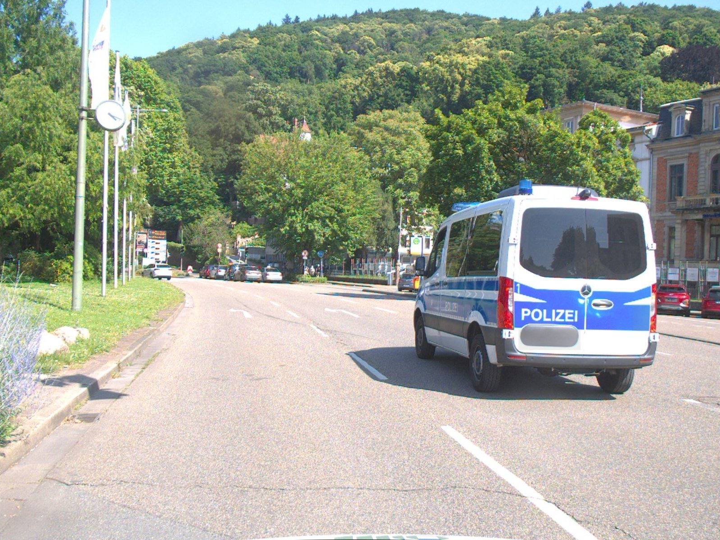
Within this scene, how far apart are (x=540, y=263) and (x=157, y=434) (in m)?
4.39

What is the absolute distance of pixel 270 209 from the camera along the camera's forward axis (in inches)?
2797

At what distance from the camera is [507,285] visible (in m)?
8.28

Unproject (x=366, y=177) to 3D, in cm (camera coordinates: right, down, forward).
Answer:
(65, -943, 7727)

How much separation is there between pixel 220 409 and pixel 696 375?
7528 mm

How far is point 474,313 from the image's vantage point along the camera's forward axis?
9.46m

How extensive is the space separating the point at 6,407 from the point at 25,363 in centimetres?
37

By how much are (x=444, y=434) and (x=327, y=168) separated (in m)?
66.3

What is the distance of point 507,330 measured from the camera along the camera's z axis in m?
8.33

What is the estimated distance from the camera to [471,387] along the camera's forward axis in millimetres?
9187

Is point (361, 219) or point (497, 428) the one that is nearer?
point (497, 428)

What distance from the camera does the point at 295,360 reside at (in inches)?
463

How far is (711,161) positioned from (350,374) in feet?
150

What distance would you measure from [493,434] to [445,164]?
27702 millimetres

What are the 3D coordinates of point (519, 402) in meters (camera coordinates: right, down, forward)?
(1.82, 1.44, 8.32)

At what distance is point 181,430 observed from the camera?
669 centimetres

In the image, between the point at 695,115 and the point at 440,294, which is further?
the point at 695,115

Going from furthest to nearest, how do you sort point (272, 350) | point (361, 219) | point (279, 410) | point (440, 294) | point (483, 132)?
point (361, 219) > point (483, 132) > point (272, 350) > point (440, 294) > point (279, 410)

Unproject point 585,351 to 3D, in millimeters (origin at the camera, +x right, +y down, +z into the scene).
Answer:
(2497, 861, 8069)

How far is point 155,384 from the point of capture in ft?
30.1

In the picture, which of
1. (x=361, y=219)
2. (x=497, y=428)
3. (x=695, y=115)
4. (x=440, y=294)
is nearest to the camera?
(x=497, y=428)

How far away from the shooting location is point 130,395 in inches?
326

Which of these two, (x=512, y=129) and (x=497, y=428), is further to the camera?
(x=512, y=129)
